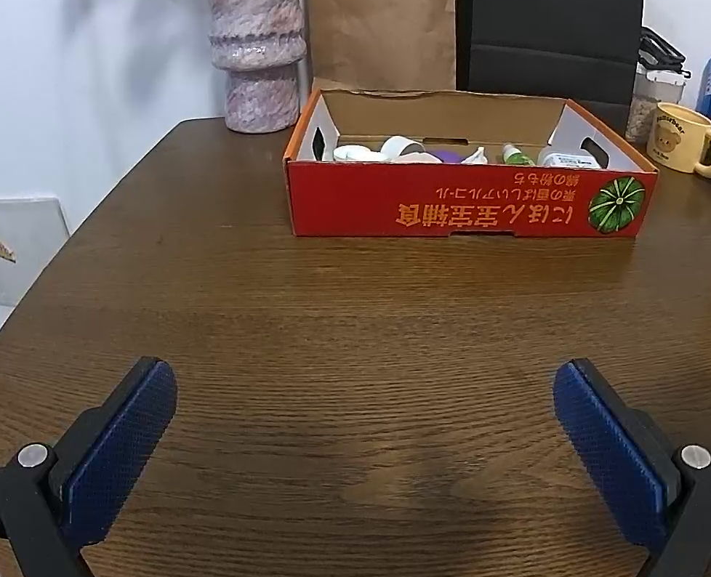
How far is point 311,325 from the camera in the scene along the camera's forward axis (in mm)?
294

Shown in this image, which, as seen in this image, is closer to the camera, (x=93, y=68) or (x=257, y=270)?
(x=257, y=270)

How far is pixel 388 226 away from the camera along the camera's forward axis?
14.33 inches

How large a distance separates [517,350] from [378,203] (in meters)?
0.16

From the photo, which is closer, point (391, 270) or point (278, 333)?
point (278, 333)

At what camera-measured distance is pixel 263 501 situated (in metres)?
0.20

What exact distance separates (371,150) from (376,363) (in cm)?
32.6

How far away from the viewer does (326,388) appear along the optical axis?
0.837 ft

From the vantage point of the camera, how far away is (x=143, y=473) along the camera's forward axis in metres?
0.20

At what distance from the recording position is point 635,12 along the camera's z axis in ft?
1.41

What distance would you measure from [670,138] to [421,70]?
0.37m

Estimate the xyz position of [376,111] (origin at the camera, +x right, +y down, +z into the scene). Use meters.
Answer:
(0.026, -0.215, 0.517)

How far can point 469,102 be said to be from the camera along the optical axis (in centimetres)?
50.3

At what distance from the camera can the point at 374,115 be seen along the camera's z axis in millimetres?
520

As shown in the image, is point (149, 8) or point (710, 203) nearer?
point (710, 203)

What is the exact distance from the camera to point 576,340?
27.4 centimetres

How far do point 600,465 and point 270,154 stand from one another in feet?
1.65

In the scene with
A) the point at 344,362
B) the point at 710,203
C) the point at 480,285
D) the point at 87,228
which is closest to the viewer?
the point at 344,362

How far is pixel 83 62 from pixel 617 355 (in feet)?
2.76

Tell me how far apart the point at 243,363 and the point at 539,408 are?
17.7 centimetres

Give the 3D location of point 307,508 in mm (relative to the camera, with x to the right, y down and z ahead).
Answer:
(-23, 107, 197)

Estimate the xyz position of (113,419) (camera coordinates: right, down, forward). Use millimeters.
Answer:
(-49, 28, 79)

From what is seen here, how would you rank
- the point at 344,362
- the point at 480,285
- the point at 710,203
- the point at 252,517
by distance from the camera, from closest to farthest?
the point at 252,517, the point at 344,362, the point at 480,285, the point at 710,203
